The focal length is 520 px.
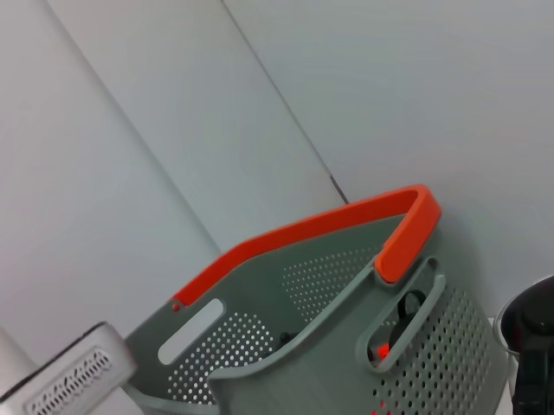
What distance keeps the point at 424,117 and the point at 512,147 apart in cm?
8.0

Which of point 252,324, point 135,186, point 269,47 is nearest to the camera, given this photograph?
point 269,47

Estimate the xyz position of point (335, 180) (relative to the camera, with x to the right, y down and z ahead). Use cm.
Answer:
(6.3, -3.5, 61.3)

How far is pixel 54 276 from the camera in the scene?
0.821m

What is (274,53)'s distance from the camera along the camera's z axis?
55.7 cm

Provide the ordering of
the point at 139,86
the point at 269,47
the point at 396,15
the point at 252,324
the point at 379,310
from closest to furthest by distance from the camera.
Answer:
the point at 379,310 → the point at 396,15 → the point at 269,47 → the point at 252,324 → the point at 139,86

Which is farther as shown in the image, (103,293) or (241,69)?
(103,293)

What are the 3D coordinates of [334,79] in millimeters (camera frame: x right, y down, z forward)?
(52, -130, 521)

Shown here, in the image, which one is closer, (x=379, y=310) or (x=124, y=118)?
(x=379, y=310)

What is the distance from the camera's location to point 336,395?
13.73 inches

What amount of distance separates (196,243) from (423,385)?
601mm

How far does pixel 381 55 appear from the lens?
467mm

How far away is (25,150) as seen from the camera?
0.810 m

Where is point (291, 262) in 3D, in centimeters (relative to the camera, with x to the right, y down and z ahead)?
(1.1, 6.3, 62.8)

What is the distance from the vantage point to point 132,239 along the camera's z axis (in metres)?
0.885

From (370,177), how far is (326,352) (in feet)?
0.864

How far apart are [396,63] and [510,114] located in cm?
10.6

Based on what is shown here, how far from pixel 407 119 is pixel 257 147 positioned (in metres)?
0.241

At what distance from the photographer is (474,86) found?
425mm

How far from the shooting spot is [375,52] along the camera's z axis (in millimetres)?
469

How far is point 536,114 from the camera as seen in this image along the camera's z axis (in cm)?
40.4

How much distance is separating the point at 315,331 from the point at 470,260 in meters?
0.264

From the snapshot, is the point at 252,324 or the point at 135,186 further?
the point at 135,186
